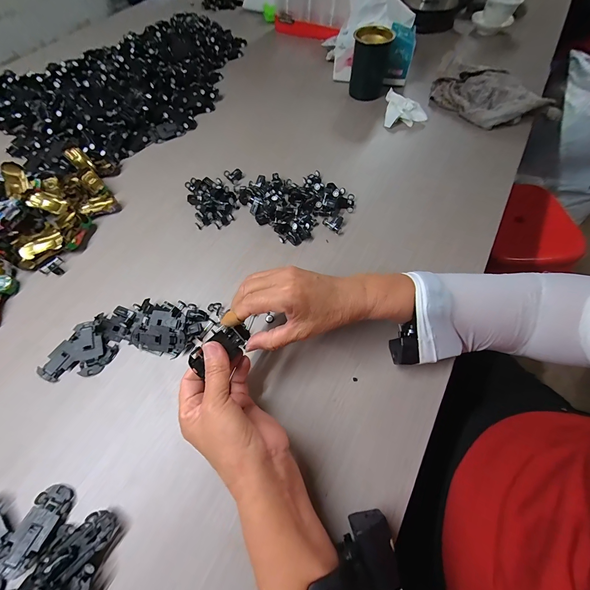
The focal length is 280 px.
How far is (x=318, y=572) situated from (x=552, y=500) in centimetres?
22.5

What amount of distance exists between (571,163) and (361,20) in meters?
0.796

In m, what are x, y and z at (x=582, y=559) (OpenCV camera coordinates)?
(0.221, 0.204, 0.214)

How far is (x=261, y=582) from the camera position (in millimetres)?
199

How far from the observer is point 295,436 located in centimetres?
29.8

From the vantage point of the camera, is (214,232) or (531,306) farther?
(214,232)

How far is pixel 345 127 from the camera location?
0.582 m

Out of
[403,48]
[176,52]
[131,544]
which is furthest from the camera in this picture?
[176,52]

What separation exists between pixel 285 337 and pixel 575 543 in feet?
0.948

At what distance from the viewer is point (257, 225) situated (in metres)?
0.438

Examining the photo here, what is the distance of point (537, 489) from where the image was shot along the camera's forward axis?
0.268 meters

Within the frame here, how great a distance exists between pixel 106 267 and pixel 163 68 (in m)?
0.451

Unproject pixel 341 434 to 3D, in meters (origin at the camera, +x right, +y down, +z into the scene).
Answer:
(0.050, 0.149, 0.298)

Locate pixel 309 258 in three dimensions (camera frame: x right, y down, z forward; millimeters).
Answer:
(22, -56, 418)

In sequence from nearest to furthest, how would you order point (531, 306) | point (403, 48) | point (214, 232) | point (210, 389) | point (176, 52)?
point (210, 389), point (531, 306), point (214, 232), point (403, 48), point (176, 52)

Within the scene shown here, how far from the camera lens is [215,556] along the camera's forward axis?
0.256 m

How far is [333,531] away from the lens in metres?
0.251

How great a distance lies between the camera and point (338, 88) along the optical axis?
0.629 metres

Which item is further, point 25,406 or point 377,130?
point 377,130

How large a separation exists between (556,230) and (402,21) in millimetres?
652

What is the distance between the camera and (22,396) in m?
0.322

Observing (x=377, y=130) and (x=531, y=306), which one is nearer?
(x=531, y=306)

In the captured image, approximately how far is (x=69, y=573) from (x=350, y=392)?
0.966ft
